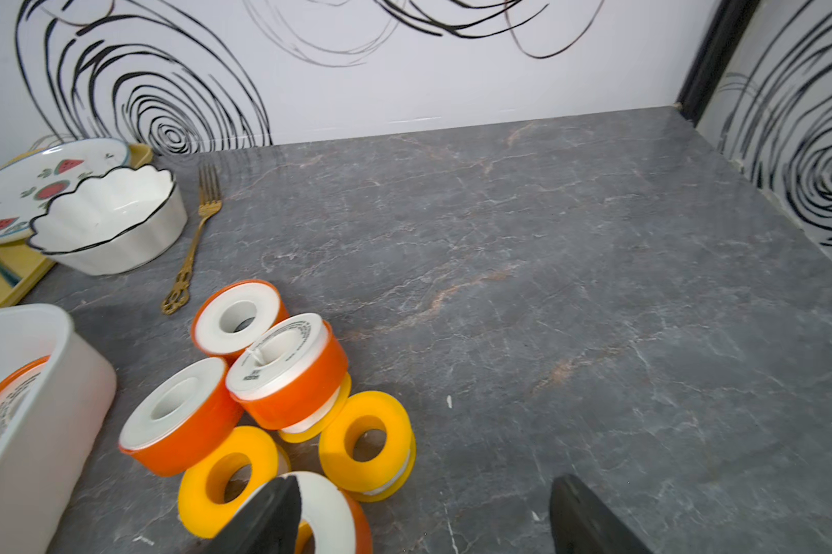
- the orange-flanged sealing tape spool seen at 185,418 from gripper fingertips: 17.9 cm.
- the yellow spool seen at 206,512 from gripper fingertips: 17.4 cm.
